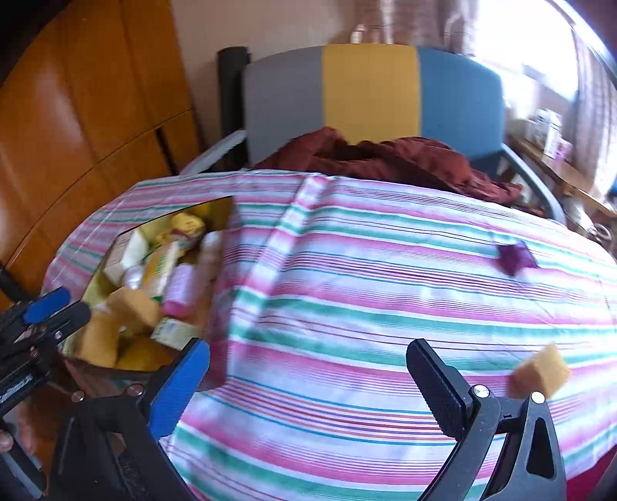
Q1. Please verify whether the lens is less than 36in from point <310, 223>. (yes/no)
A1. yes

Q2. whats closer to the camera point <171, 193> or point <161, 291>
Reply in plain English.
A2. Comparing how far point <171, 193> and point <161, 291> are from the camera, the nearer is point <161, 291>.

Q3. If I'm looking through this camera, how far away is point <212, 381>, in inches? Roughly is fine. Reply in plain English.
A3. The distance between the lens and point <212, 381> is 8in.

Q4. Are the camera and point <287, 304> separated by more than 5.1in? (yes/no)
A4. yes

